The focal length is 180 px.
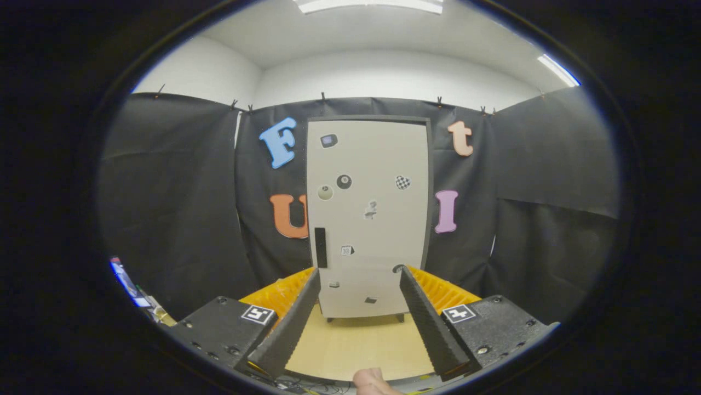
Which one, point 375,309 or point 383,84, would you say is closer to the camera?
point 375,309

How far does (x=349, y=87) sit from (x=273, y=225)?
1244 millimetres

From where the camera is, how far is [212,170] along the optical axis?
0.77 metres

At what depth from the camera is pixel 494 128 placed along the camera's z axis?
86.5 centimetres

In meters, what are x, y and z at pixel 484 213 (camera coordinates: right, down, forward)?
(0.879, 0.112, 0.965)

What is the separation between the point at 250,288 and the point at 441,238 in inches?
54.55

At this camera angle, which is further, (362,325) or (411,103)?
(411,103)

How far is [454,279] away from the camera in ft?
3.40

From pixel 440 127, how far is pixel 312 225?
104.9cm

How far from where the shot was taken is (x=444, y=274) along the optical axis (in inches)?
41.32

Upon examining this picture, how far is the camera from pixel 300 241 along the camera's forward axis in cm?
101.1

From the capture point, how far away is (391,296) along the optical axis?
1.835 ft

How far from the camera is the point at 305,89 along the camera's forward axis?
1.09 meters

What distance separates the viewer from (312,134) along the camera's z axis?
462 millimetres

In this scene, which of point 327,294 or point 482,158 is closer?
point 327,294

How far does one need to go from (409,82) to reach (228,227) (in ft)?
5.72

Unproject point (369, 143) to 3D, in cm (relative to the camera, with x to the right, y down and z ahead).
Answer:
(3.8, -18.0, 47.3)
